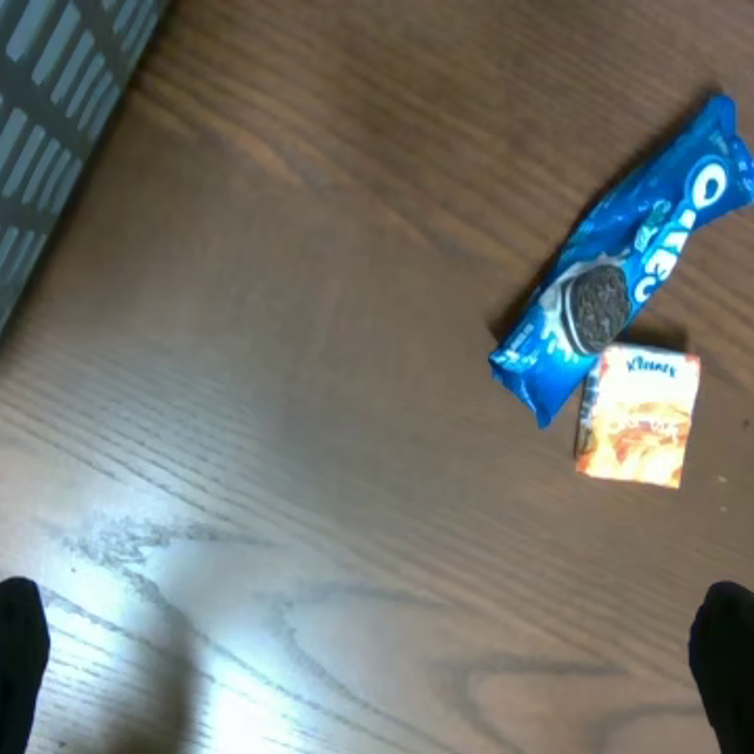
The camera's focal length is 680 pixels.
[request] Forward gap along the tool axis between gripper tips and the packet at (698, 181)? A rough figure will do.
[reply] Approximately 0.28 m.
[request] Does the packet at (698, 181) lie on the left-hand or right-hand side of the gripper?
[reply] Right.
